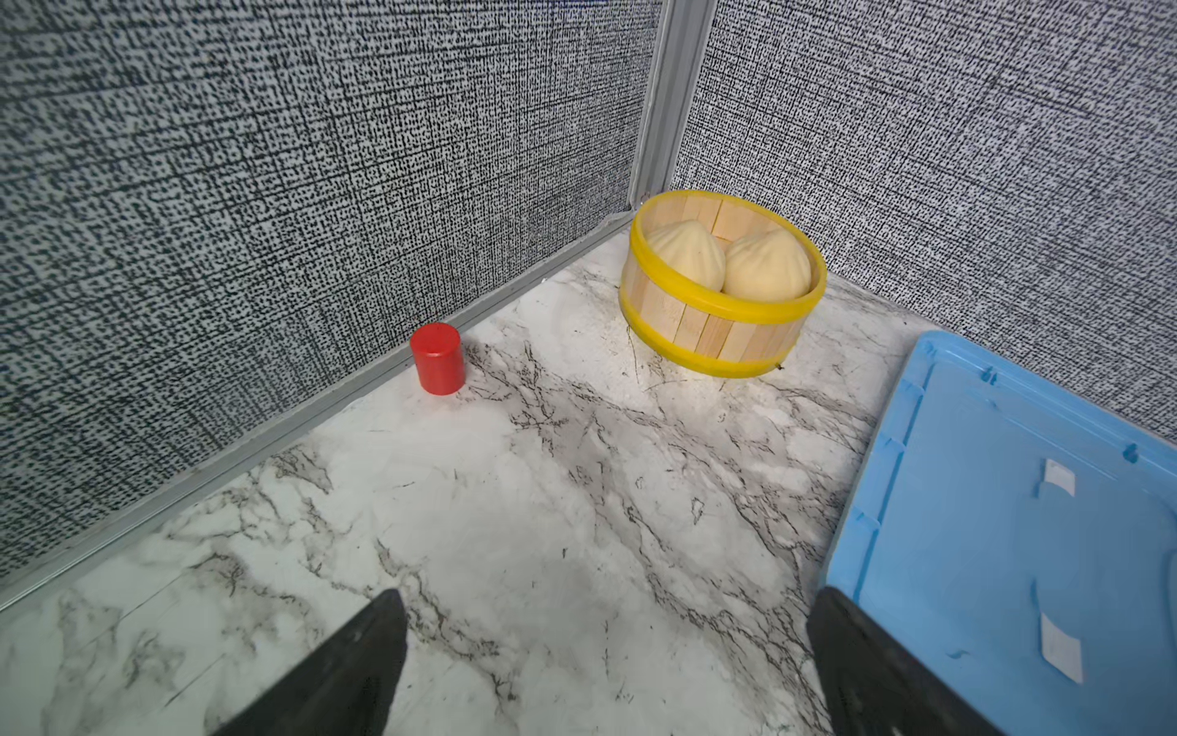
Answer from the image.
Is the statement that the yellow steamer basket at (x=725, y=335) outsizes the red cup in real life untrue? No.
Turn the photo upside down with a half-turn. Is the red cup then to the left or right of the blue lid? Right.
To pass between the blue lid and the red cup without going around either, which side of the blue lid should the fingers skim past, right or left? Left.
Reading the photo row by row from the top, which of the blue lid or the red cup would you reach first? The red cup.
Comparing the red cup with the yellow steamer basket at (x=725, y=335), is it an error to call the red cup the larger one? Yes.
